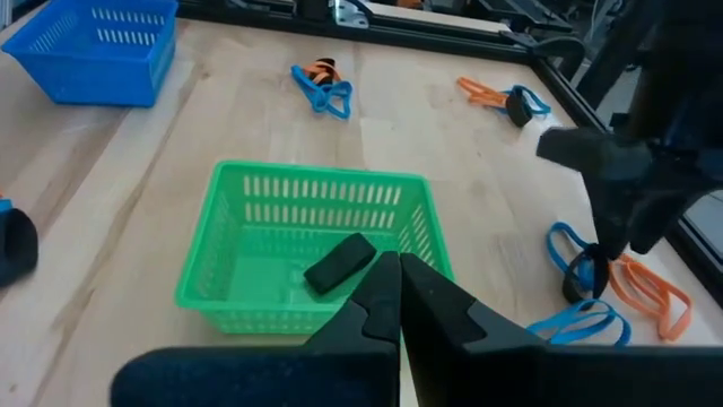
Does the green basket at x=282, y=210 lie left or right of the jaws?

Left.

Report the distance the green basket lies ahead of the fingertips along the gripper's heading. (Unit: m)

Around 0.164 m.

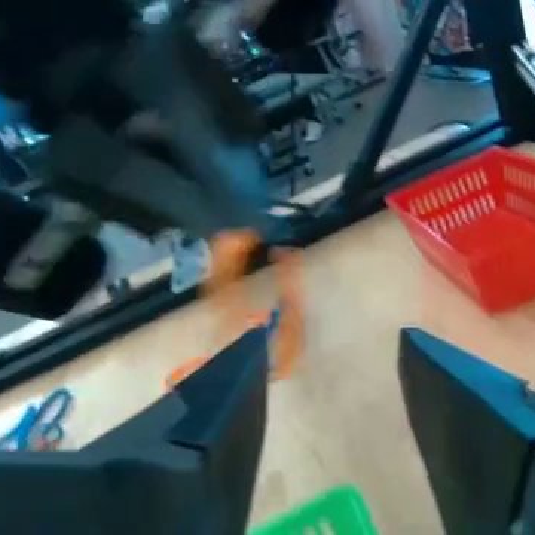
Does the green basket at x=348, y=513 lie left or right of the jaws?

Right.

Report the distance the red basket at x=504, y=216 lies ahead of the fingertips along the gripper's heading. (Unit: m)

Around 0.325 m.

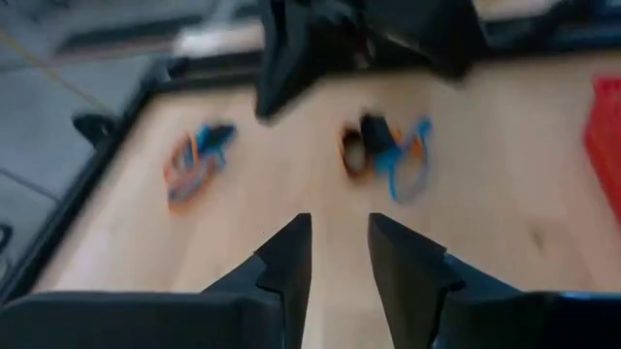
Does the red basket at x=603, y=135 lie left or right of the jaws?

Right.

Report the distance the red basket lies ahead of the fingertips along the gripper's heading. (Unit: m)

Around 0.150 m.

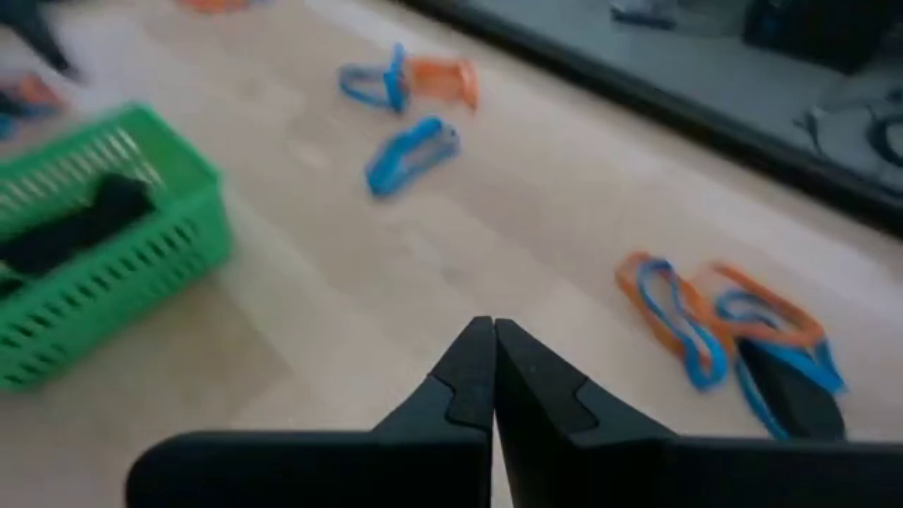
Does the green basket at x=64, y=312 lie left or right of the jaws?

Left.

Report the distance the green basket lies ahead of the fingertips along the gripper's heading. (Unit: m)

Around 0.094 m.

